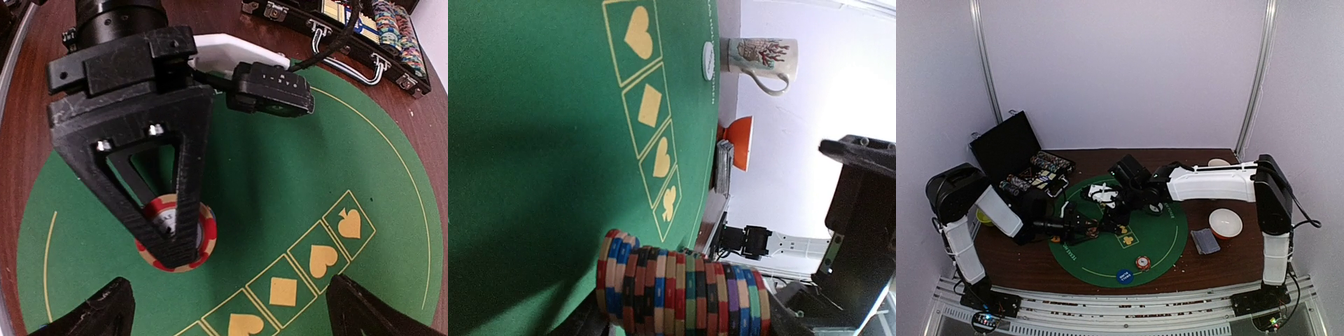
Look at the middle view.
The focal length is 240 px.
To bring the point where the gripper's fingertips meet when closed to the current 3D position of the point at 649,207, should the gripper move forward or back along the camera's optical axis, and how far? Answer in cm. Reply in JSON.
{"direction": "forward", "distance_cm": 6.8}

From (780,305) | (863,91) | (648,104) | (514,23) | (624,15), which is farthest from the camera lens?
(863,91)

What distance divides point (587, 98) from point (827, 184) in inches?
31.23

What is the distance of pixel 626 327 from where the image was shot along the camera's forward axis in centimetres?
6.5

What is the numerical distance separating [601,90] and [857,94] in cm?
80.3

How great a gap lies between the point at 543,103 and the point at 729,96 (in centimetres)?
47.9

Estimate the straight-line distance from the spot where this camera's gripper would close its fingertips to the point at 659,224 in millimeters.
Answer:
94

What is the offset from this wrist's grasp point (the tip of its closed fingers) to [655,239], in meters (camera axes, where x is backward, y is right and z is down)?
(-0.090, -0.019, -0.001)

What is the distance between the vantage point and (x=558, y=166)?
78mm

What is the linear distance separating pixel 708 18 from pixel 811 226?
0.746m

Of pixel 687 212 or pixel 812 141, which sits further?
pixel 812 141

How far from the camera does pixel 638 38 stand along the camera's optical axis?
0.111 meters

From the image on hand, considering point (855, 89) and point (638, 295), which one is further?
point (855, 89)

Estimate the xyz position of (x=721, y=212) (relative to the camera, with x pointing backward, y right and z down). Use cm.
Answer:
(-63.3, 11.7, 10.4)

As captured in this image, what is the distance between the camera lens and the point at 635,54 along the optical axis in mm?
112

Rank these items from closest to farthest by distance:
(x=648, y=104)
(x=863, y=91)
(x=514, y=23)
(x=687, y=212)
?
(x=514, y=23)
(x=648, y=104)
(x=687, y=212)
(x=863, y=91)

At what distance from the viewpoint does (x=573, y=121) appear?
0.267 ft

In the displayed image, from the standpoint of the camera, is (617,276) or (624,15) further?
(624,15)

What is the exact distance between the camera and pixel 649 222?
16.6 cm

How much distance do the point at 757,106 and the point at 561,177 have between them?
72.2 centimetres

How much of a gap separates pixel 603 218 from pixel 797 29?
2.652ft

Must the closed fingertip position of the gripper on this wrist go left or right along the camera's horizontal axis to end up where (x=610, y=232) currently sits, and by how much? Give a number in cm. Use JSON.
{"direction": "left", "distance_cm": 2.7}

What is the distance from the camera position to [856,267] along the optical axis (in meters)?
0.122

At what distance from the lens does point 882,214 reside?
0.371 feet

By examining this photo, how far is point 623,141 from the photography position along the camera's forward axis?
0.118 m

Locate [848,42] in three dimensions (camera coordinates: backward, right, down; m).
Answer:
(-0.541, 0.550, -0.427)

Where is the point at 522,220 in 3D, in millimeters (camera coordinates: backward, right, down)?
(-64, -51, 15)
